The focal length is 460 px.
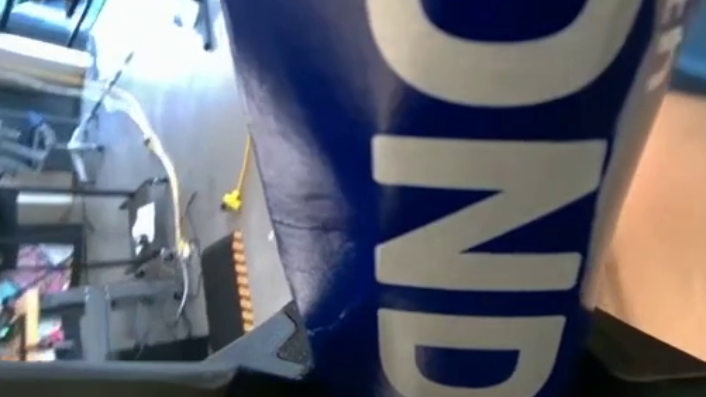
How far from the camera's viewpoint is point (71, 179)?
4.496m

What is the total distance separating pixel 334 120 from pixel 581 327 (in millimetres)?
39

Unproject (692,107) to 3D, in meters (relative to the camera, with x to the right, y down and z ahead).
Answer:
(0.281, -0.075, 0.356)

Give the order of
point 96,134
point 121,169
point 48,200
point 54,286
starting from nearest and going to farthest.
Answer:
point 54,286 < point 48,200 < point 121,169 < point 96,134

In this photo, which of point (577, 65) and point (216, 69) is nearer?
point (577, 65)

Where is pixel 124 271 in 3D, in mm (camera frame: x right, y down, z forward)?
(-1641, 523, 3400)

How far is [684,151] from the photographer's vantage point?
14.19 inches

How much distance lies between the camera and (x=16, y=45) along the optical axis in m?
4.100

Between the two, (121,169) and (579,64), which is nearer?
(579,64)

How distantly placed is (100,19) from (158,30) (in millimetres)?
1089

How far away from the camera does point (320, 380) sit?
0.062 meters

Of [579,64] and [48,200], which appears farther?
[48,200]

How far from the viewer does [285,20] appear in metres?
0.044

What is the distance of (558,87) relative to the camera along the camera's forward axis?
0.041 metres

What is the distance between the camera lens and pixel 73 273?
3276mm

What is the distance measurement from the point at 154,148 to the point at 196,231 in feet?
3.292

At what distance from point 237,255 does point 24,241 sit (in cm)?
159.0

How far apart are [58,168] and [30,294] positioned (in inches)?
91.13

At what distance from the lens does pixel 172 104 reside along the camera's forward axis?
336.2 cm

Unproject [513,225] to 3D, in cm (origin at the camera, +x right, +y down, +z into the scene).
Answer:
(1.7, 0.3, 4.8)

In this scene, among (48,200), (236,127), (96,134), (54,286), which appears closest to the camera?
(236,127)

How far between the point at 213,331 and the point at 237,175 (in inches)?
37.00

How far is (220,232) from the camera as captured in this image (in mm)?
2747
